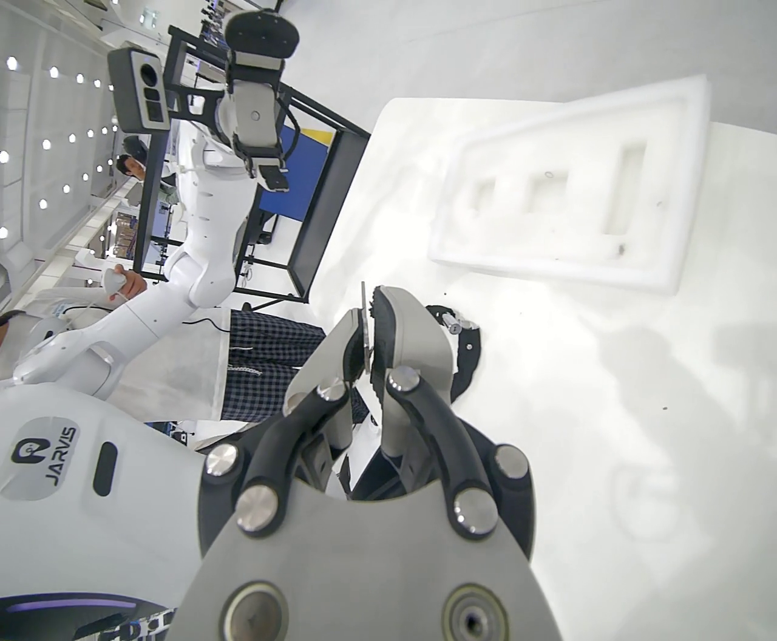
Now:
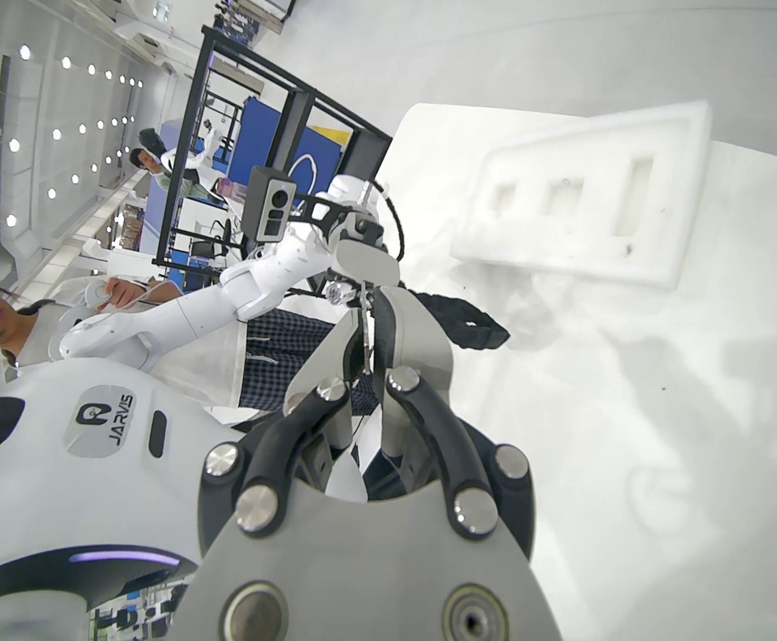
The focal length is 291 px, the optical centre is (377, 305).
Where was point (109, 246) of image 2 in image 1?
[103, 255]
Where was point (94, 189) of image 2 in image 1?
[86, 198]
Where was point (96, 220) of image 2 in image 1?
[88, 229]
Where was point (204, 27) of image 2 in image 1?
[171, 27]
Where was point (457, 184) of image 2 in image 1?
[436, 181]
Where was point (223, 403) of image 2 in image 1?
[205, 417]
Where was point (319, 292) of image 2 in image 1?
[306, 298]
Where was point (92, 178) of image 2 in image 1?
[84, 187]
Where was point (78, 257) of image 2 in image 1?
[71, 267]
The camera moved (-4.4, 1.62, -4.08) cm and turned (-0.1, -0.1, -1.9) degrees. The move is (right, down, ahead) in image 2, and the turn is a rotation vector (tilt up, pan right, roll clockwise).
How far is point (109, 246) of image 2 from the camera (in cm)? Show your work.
Same point in image 1: (103, 255)
Lens distortion: too large to triangulate
Estimated depth ≈ 473.8 cm
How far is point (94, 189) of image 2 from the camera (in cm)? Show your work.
Same point in image 1: (86, 198)
Lens distortion: too large to triangulate
Estimated depth ≈ 485.6 cm
